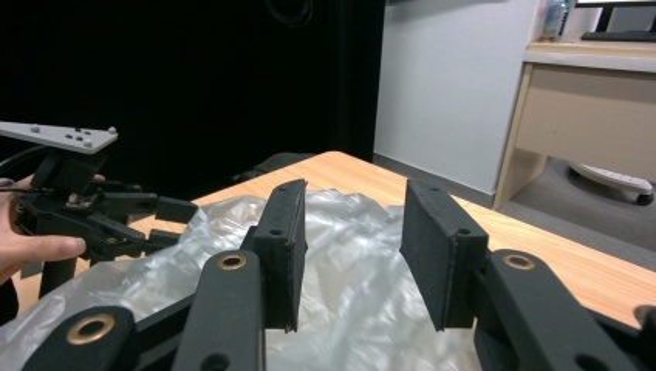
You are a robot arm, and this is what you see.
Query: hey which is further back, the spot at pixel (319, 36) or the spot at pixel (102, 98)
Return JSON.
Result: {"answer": "spot at pixel (319, 36)"}
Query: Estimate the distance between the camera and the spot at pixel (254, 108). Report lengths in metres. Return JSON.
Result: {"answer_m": 1.52}
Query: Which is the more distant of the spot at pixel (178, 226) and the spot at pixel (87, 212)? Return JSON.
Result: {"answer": "spot at pixel (178, 226)"}
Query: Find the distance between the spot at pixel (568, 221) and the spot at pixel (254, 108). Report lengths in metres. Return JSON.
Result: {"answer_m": 1.43}
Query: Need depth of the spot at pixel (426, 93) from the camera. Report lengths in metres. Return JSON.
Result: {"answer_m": 1.55}
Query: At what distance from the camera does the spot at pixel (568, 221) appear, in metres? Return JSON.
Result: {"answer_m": 1.39}
